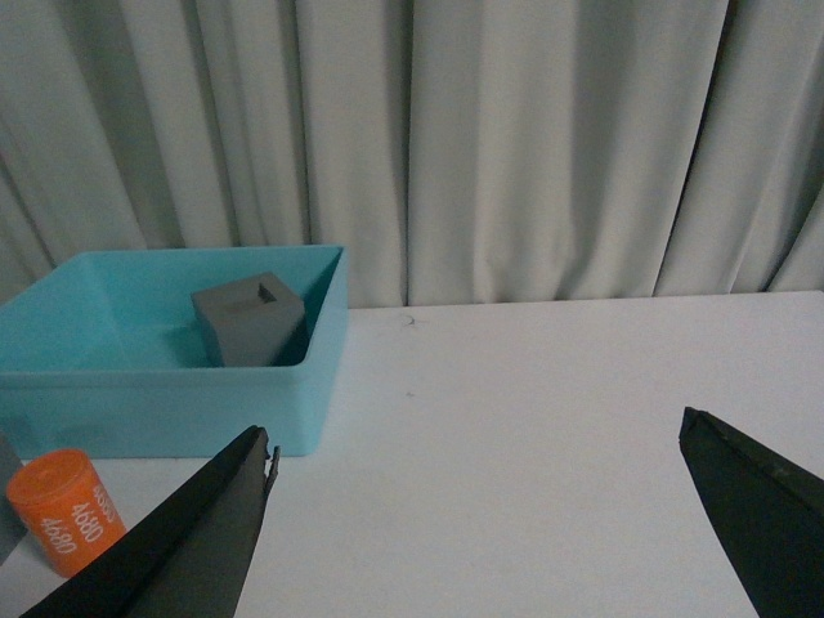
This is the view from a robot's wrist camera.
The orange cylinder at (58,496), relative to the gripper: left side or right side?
Left.
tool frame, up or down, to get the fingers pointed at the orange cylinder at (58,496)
Down.
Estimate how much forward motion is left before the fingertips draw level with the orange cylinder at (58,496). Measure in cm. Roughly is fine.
14 centimeters.
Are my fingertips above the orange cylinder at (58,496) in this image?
Yes.
